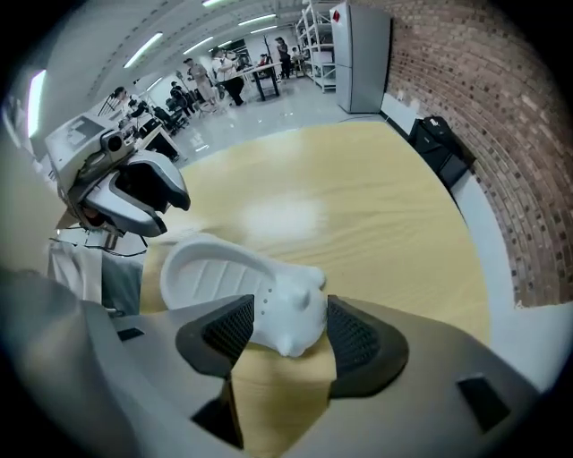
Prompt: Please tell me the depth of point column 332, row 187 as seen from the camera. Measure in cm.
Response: The estimated depth of point column 332, row 187 from the camera is 19.2 cm.

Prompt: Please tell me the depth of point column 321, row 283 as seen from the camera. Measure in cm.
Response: The estimated depth of point column 321, row 283 from the camera is 13.3 cm.

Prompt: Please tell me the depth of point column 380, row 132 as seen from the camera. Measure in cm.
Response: The estimated depth of point column 380, row 132 from the camera is 23.3 cm.

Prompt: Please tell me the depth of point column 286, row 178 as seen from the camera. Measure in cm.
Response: The estimated depth of point column 286, row 178 from the camera is 21.6 cm.

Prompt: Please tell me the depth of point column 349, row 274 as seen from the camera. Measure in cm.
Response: The estimated depth of point column 349, row 274 from the camera is 14.0 cm.

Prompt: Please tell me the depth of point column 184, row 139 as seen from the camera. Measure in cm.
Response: The estimated depth of point column 184, row 139 from the camera is 231.3 cm.

